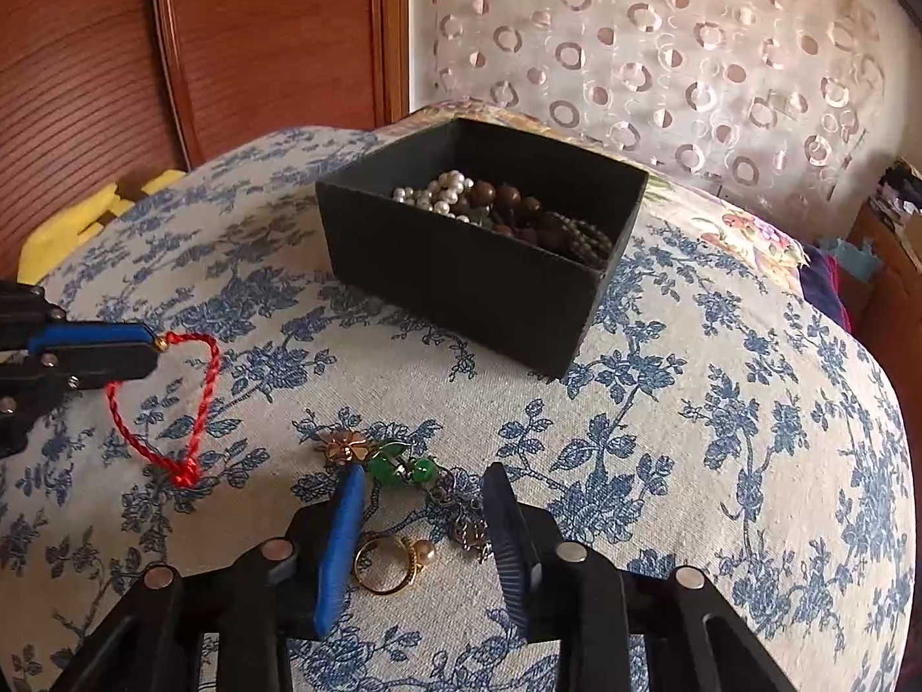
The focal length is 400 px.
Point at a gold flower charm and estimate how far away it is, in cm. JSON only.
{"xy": [344, 448], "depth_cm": 13.7}
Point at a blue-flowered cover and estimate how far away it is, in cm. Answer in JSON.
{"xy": [714, 428], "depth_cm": 14.4}
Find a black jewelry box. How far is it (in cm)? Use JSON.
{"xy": [493, 289], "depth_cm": 14.7}
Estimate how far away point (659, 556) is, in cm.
11.3
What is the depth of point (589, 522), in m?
0.123
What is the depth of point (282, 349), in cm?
17.4
